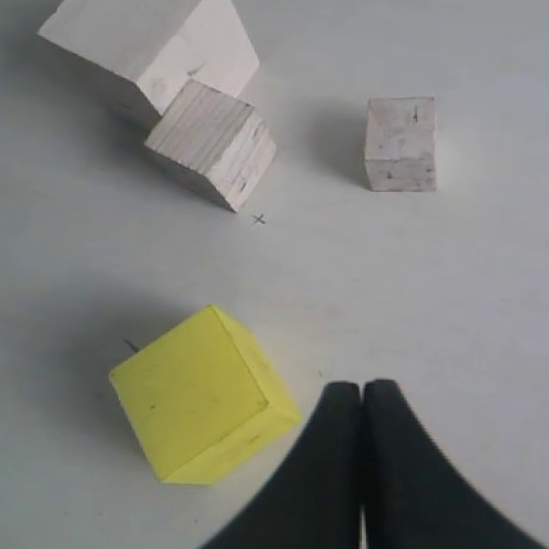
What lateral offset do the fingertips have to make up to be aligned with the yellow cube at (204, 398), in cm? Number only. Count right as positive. -7.0
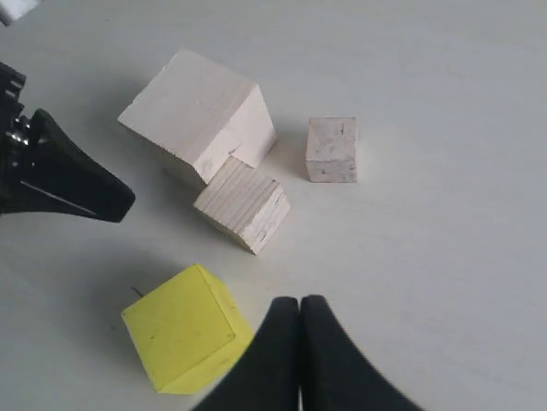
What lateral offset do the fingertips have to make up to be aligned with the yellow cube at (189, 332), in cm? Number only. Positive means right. -6.7
